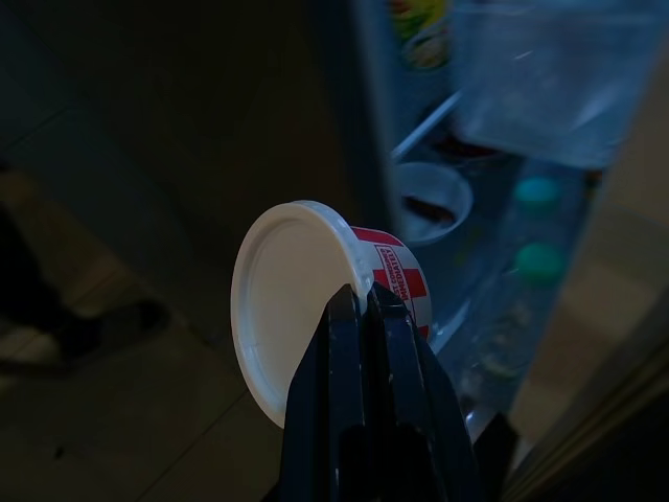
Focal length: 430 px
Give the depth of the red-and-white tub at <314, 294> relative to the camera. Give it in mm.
Maybe 144 millimetres.
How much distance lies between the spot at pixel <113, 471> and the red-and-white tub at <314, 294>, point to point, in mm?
About 902 millimetres, straight-line.
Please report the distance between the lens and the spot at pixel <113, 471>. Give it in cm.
It's 82.1 centimetres away.
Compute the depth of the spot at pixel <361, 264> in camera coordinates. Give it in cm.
Around 11.5 centimetres.
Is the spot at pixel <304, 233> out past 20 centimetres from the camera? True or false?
false
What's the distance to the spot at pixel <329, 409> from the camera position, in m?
Depth: 0.072 metres.
